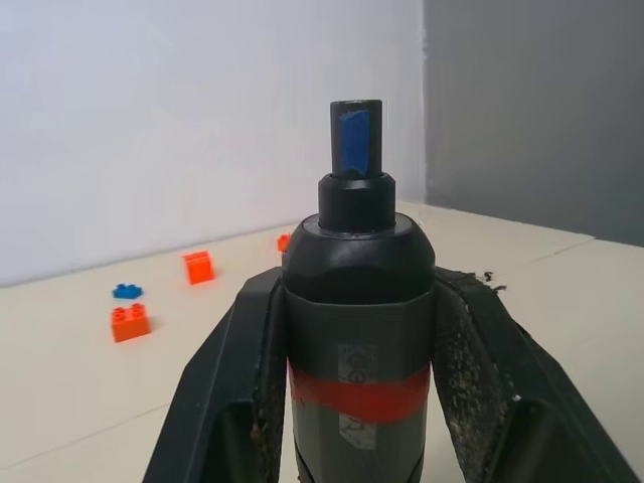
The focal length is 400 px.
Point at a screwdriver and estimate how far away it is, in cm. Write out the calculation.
Location: (357, 331)
Edge pixels: (284, 291), (434, 291)
Apparent size = 434 - 284 = 150 px
Physical size ≈ 3.1 cm
Distance from the camera = focal length · physical size / apparent size = 400 · 3.1 / 150 = 8.3 cm
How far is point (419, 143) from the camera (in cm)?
84.4
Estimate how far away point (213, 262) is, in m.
0.568
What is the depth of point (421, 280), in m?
0.079
